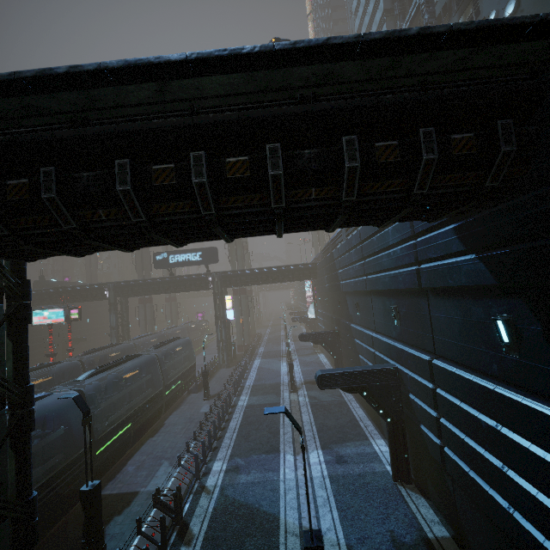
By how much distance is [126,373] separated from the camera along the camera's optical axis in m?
18.5

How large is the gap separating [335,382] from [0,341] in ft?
38.6

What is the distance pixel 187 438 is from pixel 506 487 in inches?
652

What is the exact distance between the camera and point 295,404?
2131 centimetres

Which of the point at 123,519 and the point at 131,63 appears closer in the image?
the point at 131,63

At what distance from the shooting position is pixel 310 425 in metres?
17.7

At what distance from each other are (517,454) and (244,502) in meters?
10.4

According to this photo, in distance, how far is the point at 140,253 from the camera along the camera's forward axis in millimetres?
45625

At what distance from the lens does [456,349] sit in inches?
321

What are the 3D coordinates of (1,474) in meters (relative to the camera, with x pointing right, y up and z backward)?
(-7.59, -5.54, -7.63)

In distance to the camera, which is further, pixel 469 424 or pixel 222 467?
pixel 222 467

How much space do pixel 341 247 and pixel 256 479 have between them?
49.4 feet

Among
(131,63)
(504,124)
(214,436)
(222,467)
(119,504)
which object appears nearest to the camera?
(131,63)

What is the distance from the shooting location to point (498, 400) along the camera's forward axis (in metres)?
6.41

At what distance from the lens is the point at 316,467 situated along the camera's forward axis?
44.3 ft

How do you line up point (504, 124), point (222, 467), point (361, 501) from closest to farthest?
point (504, 124) → point (361, 501) → point (222, 467)

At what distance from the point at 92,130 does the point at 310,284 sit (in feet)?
123

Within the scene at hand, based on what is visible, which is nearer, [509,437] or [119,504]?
[509,437]

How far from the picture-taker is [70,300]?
116 feet

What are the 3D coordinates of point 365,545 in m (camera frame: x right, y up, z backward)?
(3.03, -9.02, -9.18)

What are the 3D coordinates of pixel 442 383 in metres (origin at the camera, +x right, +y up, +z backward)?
(5.31, -3.45, -8.73)

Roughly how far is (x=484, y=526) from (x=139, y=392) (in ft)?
71.2

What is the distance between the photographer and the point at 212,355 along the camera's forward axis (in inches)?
1939
